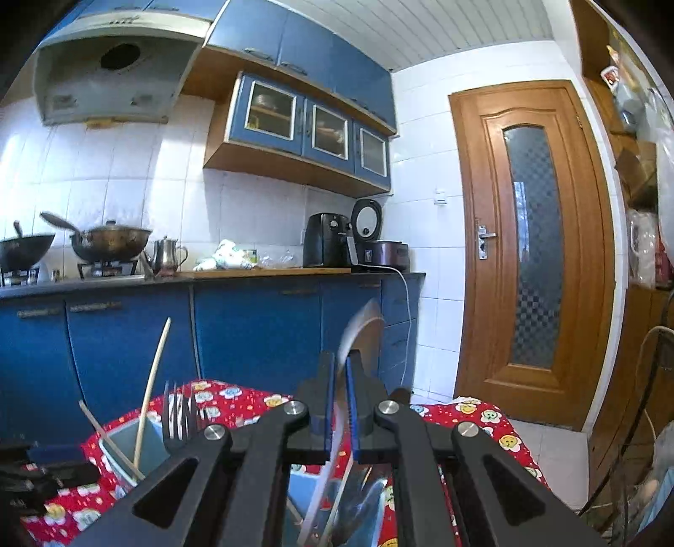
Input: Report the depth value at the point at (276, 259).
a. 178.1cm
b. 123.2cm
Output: b.
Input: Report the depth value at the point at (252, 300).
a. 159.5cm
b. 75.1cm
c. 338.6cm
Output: b.
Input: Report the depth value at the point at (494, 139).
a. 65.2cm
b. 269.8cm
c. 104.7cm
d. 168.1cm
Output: c.
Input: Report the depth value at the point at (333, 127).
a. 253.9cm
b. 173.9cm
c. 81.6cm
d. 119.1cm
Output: d.
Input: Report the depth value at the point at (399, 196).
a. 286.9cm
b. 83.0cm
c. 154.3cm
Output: c.
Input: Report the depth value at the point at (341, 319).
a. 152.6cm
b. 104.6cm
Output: b.
